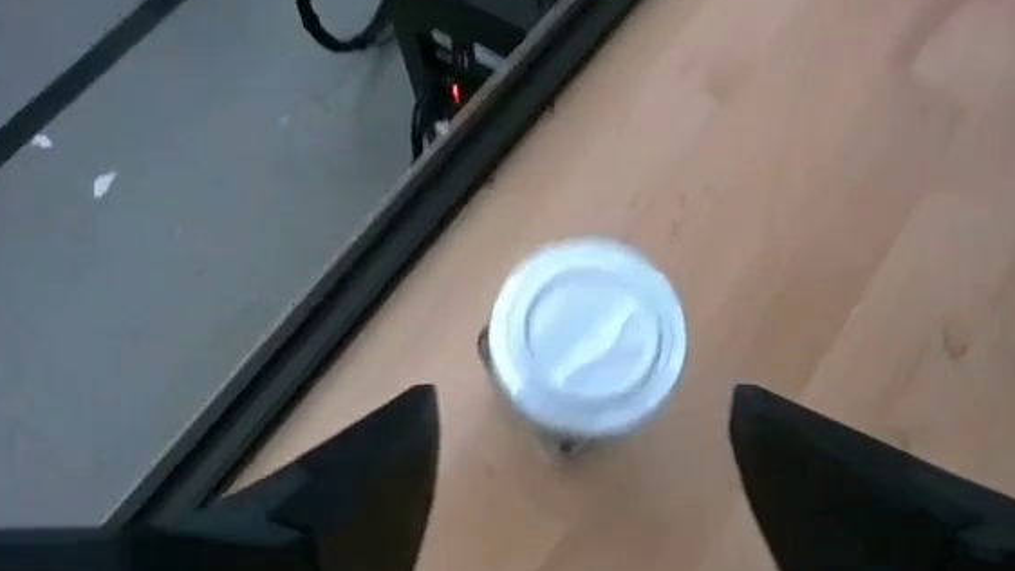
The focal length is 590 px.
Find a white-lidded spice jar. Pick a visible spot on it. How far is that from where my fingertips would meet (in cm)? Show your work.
Where the fingertips would meet: at (584, 421), depth ≈ 11.0 cm
White-lidded spice jar: at (587, 336), depth ≈ 13.0 cm
Ahead = object depth − fingertip depth = 13.0 − 11.0 = 2.0 cm
Right of the fingertips ≈ 0.3 cm
Down from the fingertips ≈ -1.5 cm
Total distance = √(ahead² + right² + down²) = √(2.0² + 0.3² + (-1.5)²) = 2.5 cm
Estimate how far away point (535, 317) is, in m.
0.131
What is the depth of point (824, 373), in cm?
23.5
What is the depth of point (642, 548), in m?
0.217
